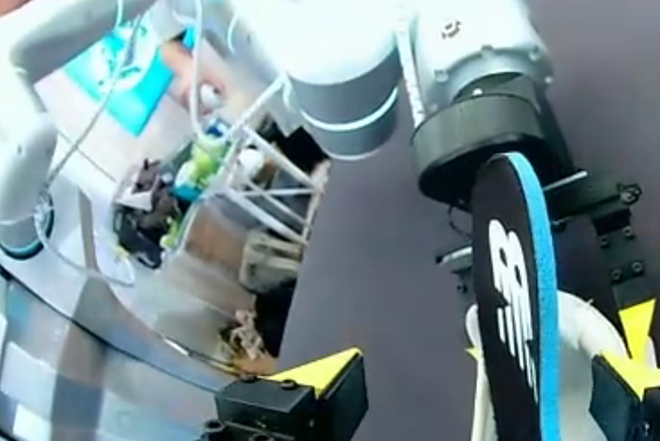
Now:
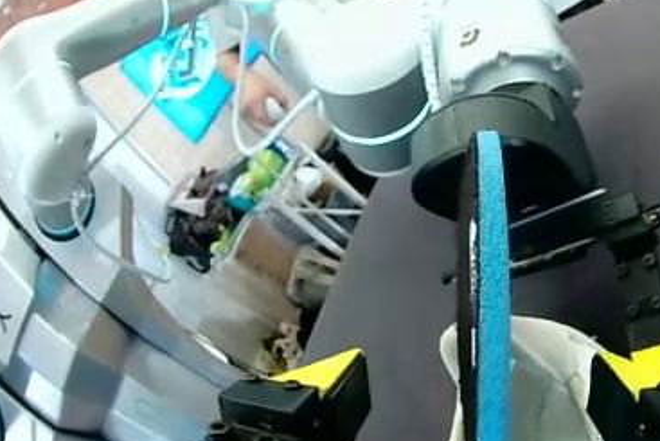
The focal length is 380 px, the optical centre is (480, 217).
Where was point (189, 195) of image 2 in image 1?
[134, 189]
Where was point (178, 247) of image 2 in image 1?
[128, 244]
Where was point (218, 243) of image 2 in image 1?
[167, 236]
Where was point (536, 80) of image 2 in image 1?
[516, 70]
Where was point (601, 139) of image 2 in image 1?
[568, 116]
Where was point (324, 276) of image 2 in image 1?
[275, 259]
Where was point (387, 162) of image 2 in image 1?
[359, 146]
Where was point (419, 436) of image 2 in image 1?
[420, 410]
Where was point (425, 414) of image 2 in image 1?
[421, 389]
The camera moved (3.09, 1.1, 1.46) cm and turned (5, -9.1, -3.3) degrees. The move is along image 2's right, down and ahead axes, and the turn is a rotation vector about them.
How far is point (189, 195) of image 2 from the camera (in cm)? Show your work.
Match in image 1: (134, 189)
Lens distortion: too large to triangulate
Depth by eye ≈ 180.7 cm
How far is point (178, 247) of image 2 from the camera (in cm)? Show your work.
Match in image 1: (128, 244)
Lens distortion: too large to triangulate
Depth by eye ≈ 174.7 cm
